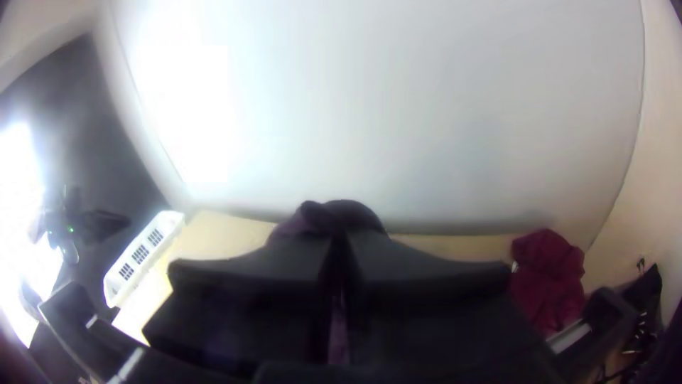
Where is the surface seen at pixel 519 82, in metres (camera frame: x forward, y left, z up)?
(0.366, -0.349, 0.157)

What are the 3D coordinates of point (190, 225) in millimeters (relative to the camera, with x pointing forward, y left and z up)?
(821, 604, -251)

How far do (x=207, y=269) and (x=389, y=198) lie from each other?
630 mm

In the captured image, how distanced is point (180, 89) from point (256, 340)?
95.1cm

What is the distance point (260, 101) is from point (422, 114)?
416 millimetres

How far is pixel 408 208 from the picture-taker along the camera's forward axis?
64.1cm

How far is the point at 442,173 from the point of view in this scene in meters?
0.544

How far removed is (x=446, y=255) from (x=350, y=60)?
18.01 inches

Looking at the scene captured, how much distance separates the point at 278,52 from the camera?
519 millimetres

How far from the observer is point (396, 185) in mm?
612

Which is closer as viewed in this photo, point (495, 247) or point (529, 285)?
point (529, 285)

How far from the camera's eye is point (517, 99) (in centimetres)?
38.5

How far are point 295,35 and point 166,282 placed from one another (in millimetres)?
827

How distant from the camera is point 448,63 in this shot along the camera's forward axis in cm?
40.7

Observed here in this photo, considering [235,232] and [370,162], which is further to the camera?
[235,232]

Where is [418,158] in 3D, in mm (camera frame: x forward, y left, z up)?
(546, -177, 10)

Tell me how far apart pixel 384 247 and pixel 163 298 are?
2.708ft

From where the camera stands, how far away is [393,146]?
552 mm

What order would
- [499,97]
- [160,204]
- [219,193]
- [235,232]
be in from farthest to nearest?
[160,204] → [219,193] → [235,232] → [499,97]

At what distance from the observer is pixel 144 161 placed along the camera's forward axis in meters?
1.328

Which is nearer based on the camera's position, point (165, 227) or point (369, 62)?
point (369, 62)

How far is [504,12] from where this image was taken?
1.003ft

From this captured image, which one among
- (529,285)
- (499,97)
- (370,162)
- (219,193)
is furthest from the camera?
(219,193)
